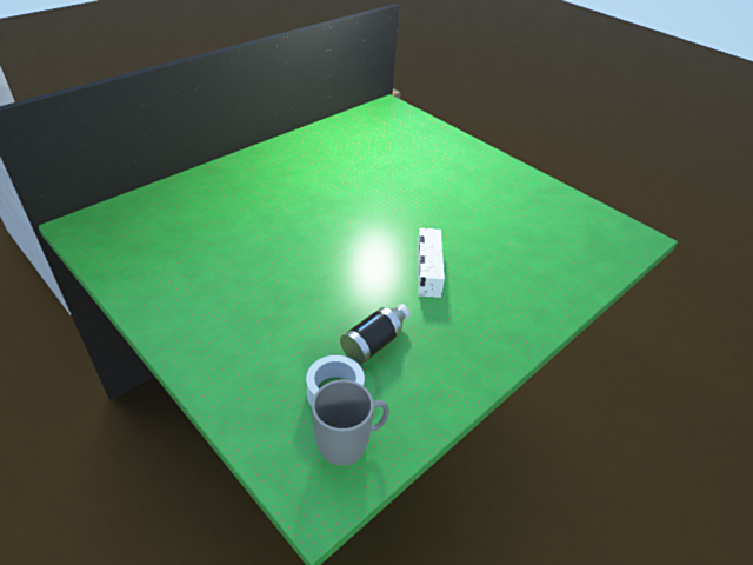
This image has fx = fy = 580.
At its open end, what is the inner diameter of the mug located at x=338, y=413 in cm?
8.9 centimetres
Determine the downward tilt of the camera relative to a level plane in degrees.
43°
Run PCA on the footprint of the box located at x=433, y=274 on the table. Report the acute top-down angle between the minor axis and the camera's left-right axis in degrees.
1°
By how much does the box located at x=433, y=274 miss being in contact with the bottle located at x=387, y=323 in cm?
8.4 centimetres
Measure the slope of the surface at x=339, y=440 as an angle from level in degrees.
89°
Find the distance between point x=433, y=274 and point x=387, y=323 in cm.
18.5 centimetres
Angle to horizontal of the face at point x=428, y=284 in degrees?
89°
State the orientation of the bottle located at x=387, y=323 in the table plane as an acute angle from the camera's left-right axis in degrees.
47°
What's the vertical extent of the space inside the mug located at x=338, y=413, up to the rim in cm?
11.4 centimetres
